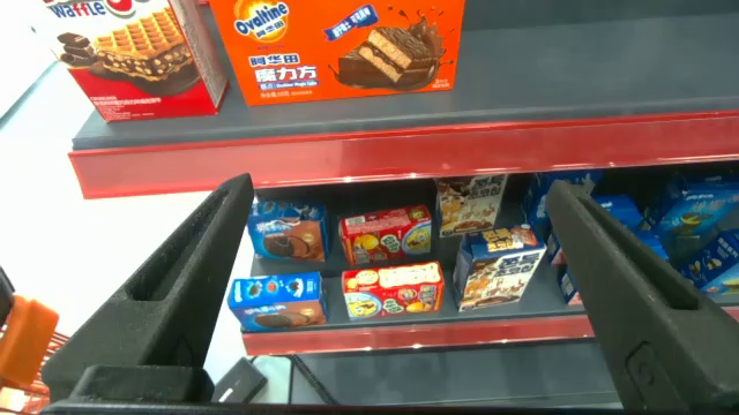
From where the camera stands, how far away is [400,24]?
0.266 metres

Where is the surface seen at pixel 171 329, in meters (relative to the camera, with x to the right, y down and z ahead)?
(-0.040, 0.024, 0.077)

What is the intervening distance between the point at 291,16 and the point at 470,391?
82.3 centimetres

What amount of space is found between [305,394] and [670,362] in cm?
87.6

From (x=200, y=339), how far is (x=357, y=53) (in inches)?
9.52

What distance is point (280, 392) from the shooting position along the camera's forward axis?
0.900 meters

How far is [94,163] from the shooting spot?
29.5 centimetres

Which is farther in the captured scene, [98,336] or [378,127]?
[378,127]

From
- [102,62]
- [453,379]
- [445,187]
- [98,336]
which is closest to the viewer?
[98,336]

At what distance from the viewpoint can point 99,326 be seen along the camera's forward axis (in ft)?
0.240

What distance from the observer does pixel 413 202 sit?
24.43 inches

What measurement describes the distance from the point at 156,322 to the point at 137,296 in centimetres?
1.1

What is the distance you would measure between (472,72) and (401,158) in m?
0.107

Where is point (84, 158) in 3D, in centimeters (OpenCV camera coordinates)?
(-21.9, -4.0, 29.4)

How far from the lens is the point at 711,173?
570mm

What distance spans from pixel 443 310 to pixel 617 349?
0.516m

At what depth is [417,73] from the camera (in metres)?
0.297

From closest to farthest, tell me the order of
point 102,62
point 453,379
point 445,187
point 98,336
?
point 98,336 → point 102,62 → point 445,187 → point 453,379

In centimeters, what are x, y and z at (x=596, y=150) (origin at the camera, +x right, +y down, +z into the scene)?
(18.4, -4.9, 30.6)

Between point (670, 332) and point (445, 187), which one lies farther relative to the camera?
point (445, 187)

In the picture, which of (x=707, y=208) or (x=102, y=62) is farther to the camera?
(x=707, y=208)

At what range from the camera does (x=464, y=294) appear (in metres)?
0.555

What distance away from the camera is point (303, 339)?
0.580 m
